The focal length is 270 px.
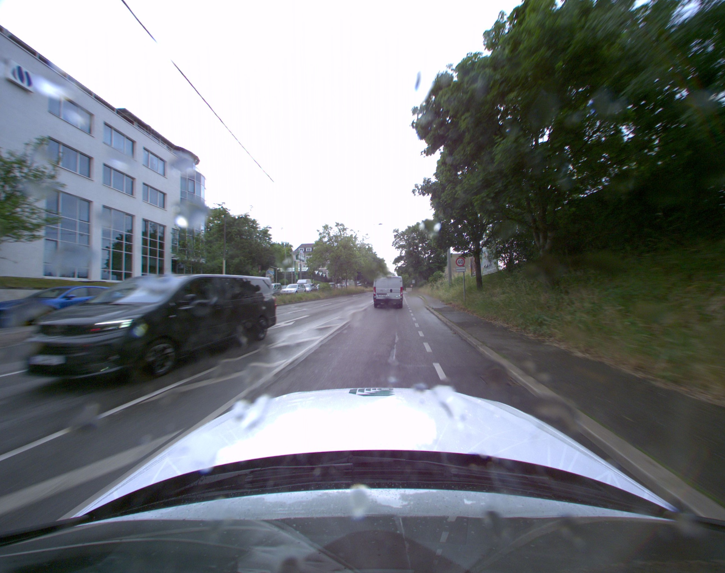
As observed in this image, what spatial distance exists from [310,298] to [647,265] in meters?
26.0

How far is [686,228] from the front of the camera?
640cm

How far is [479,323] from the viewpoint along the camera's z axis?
965cm

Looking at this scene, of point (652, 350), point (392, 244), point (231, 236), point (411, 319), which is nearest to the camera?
point (652, 350)

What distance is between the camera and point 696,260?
5.89 metres

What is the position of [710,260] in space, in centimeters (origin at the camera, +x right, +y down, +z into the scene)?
(724, -50, 572)

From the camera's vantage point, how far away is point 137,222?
2484cm

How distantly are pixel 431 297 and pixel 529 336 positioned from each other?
2301cm

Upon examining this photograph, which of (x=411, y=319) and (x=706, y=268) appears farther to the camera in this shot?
(x=411, y=319)

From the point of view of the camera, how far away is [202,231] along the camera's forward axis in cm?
3452

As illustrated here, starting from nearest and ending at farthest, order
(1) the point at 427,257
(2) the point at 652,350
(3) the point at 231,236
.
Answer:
(2) the point at 652,350
(3) the point at 231,236
(1) the point at 427,257

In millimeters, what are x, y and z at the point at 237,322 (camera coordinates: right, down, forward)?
(-3263, 941, 6829)

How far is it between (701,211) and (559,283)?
15.8ft

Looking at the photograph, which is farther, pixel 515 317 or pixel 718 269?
pixel 515 317

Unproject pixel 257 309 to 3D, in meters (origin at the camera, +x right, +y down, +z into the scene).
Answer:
(-3.11, 0.67, 7.70)

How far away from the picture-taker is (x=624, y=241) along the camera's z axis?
834 centimetres

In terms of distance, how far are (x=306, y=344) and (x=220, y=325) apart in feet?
6.64

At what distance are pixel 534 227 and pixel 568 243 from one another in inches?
116

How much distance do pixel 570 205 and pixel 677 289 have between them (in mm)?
4885

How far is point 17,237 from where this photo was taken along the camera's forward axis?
1443cm

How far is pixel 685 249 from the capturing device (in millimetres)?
6460

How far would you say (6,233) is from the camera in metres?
13.2

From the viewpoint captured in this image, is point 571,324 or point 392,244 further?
point 392,244
